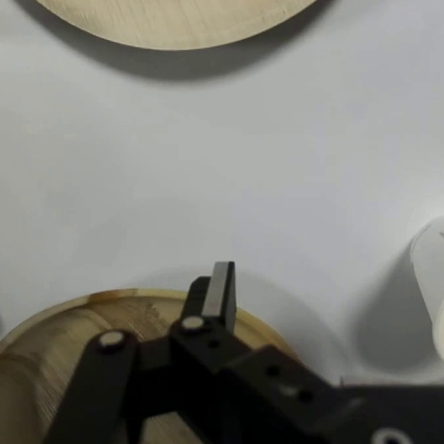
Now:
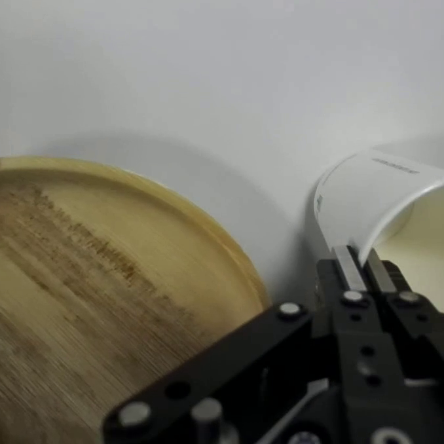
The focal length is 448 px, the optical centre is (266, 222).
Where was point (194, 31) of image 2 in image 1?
[289, 208]
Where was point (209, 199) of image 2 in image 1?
[278, 321]
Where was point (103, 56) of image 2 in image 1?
[220, 218]
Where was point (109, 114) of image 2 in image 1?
[215, 256]
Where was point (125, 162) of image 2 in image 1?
hidden
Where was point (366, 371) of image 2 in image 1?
on the gripper
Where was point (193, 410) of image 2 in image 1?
on the gripper
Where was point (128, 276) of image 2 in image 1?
hidden
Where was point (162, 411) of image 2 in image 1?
on the gripper
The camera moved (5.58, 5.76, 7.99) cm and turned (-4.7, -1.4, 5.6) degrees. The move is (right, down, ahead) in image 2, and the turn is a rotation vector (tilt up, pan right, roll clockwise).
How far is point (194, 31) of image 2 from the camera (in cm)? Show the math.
In image 1: (289, 208)
Lens distortion: small
Corrected for the turn = (289, 208) rotated by (4.7, 1.4, -5.6) degrees = (297, 168)
Disparity in y = 168 − 31 = 137 px
Pixels from centre = 168 − 222 = -54 px
Depth = (focal length × move down − pixels from centre × move ahead) / disparity = (448 × 5.76 − (-54) × 7.99) / 137 = (2580.48 − (-431.46)) / 137 = 3011.94 / 137 = 22.0 cm
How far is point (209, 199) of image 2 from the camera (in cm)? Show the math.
In image 1: (278, 321)
Lens distortion: small
Corrected for the turn = (278, 321) rotated by (4.7, 1.4, -5.6) degrees = (296, 281)
Disparity in x = 296 − 209 = 87 px
Pixels from centre = 296 − 266 = 30 px
Depth = (focal length × move right − pixels from centre × move ahead) / disparity = (448 × 5.58 − 30 × 7.99) / 87 = (2499.84 − 239.7) / 87 = 2260.14 / 87 = 26.0 cm
